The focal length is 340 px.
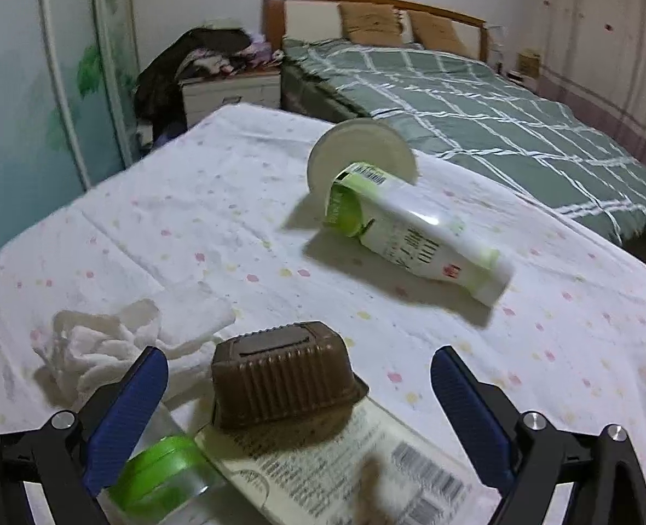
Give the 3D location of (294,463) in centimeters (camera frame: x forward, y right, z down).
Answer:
(12.4, -1.1, 8.5)

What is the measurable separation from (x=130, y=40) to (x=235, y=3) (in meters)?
0.721

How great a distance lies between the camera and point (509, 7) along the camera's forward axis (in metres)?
2.076

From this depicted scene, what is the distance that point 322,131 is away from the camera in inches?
15.76

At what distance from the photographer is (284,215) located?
0.980 feet

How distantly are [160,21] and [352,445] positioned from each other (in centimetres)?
240.7

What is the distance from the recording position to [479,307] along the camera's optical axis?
0.764ft

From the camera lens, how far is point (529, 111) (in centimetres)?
141.8

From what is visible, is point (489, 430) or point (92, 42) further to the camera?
point (92, 42)

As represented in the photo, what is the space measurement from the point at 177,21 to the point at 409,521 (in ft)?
7.984

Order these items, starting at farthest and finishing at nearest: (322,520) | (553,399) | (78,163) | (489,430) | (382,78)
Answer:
1. (382,78)
2. (78,163)
3. (553,399)
4. (322,520)
5. (489,430)

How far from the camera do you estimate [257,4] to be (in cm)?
170.6

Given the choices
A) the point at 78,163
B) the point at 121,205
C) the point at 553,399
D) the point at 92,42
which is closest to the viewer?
the point at 553,399

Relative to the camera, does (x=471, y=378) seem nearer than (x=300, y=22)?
Yes

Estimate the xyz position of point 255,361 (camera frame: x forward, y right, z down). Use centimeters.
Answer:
(12.8, -2.6, 3.9)

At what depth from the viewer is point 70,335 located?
0.137m

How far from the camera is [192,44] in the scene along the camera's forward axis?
4.998ft

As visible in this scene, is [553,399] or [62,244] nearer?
[553,399]

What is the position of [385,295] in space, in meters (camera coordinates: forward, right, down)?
(0.238, 0.045, 0.024)

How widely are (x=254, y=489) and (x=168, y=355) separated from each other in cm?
8.0

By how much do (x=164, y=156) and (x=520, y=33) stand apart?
355.5 cm

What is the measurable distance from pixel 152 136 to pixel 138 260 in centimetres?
190.2

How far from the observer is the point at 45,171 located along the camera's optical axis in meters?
0.597
